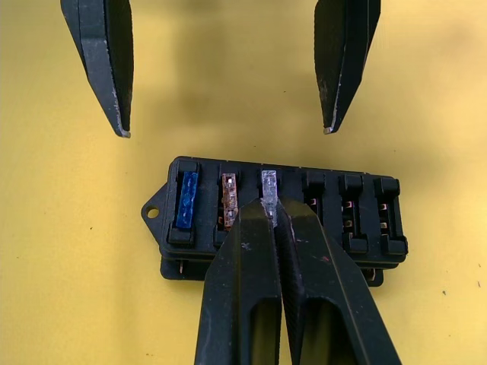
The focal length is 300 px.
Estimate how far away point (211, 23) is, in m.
0.167
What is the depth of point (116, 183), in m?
0.133
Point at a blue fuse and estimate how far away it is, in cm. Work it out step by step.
Pixel: (190, 182)
Edges: (183, 227), (192, 172)
Size in pixels = sqrt((192 - 183)^2 + (227 - 172)^2) = 56 px
Real size ≈ 2.2 cm
Distance = focal length * real size / size in pixels = 300 * 2.2 / 56 = 11.8 cm
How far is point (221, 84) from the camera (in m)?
0.157
